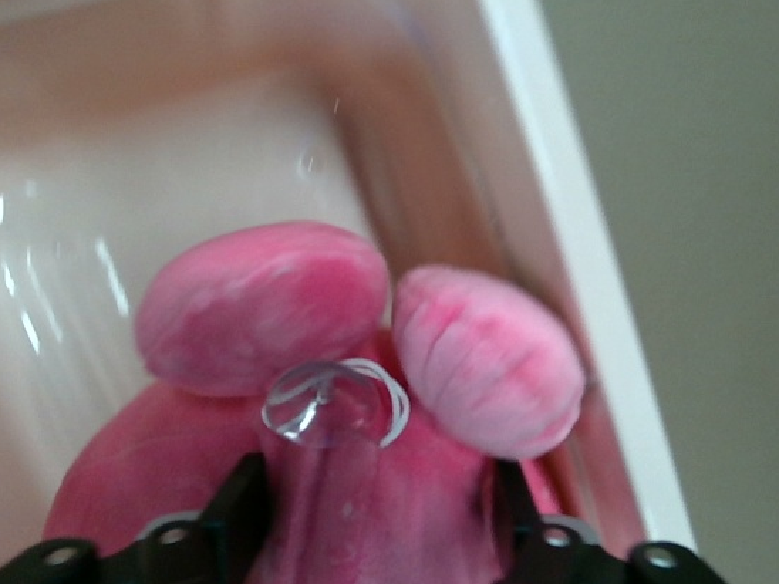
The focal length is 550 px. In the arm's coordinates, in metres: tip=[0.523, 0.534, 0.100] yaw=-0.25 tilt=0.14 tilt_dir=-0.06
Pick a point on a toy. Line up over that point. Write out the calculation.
Toy: pixel (383, 536)
Going straight down, the gripper lands at: (386, 483)
Error right in the picture ≈ -0.003 m
Error up in the picture ≈ -0.001 m
Picture right, in the arm's axes = (cos(yaw), sin(yaw)) = (cos(-0.25), sin(-0.25)) = (0.969, -0.247)
Picture up, in the arm's axes = (-sin(yaw), cos(yaw)) = (0.247, 0.969)
Move = error right × picture right + error up × picture up = -0.003 × (0.969, -0.247) + (-0.001) × (0.247, 0.969) = (-0.003, 0.000) m
Goal = tip + move = (0.523, 0.534) + (-0.003, 0.000) = (0.520, 0.534) m
Distance to move = √((-0.003)² + 0.000²) = 0.003 m
Lined up already (within 0.02 m)? 0.003 < 0.02, so yes
